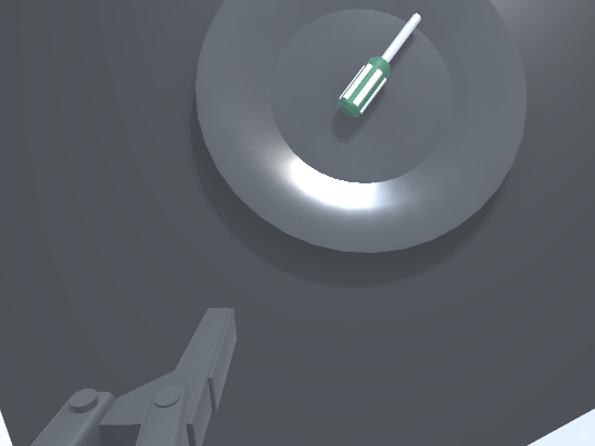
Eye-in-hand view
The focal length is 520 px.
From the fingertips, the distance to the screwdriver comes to 0.255 meters.
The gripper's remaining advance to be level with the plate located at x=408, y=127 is 0.255 meters.
